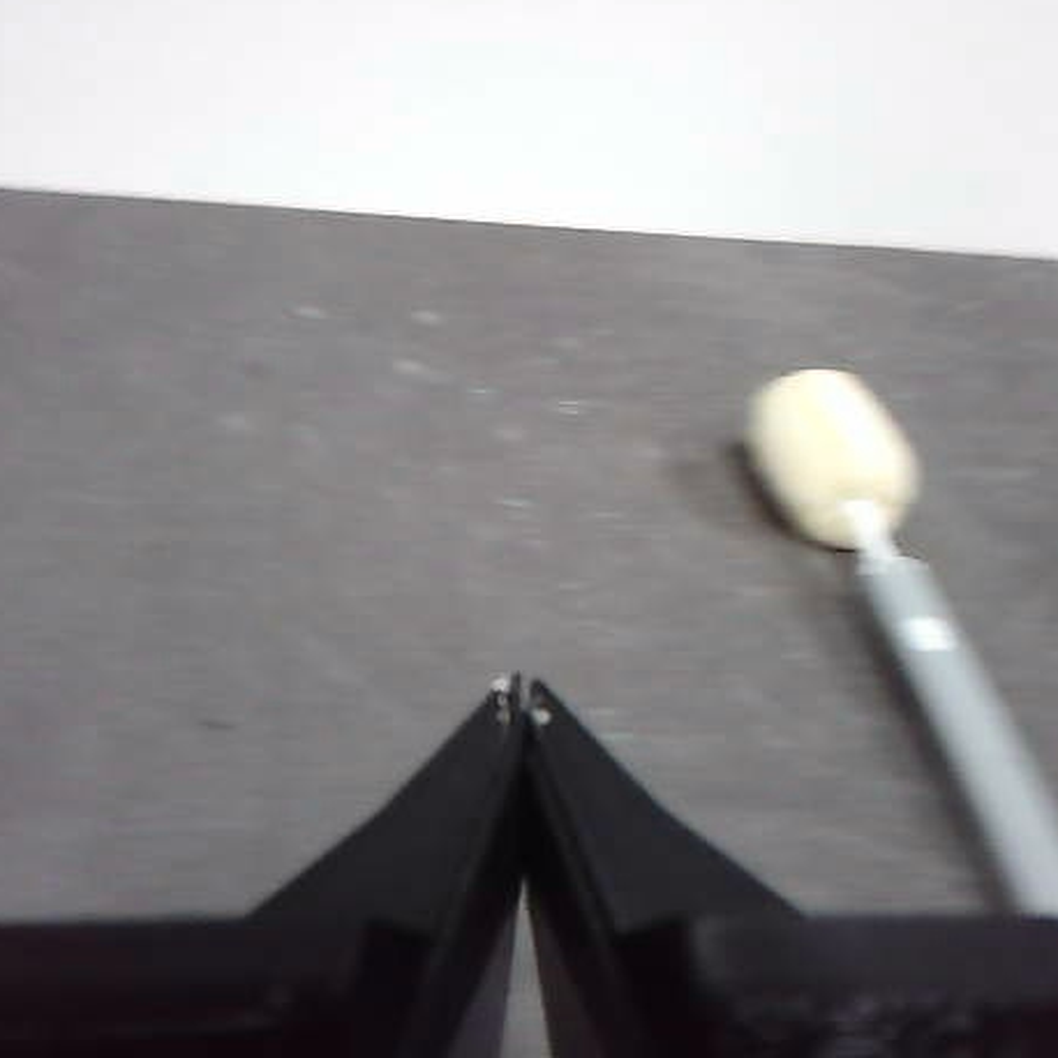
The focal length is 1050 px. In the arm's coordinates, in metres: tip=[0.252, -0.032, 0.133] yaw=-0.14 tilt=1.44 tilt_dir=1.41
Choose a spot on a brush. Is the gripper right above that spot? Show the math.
Brush: pixel (909, 631)
Where the gripper would land: below the image
Error right in the image ≈ 0.151 m
Error up in the image ≈ 0.193 m
Image right, in the arm's axes = (cos(yaw), sin(yaw)) = (cos(-0.14), sin(-0.14)) = (0.990, -0.140)
Image up, in the arm's axes = (-sin(yaw), cos(yaw)) = (0.140, 0.990)
Move = error right × image right + error up × image up = 0.151 × (0.990, -0.140) + 0.193 × (0.140, 0.990) = (0.177, 0.170) m
Target = tip + move = (0.252, -0.032) + (0.177, 0.170) = (0.429, 0.138) m
Distance to move = √(0.177² + 0.170²) = 0.245 m
Lined up (within 0.02 m)? 0.245 ≥ 0.02, so no
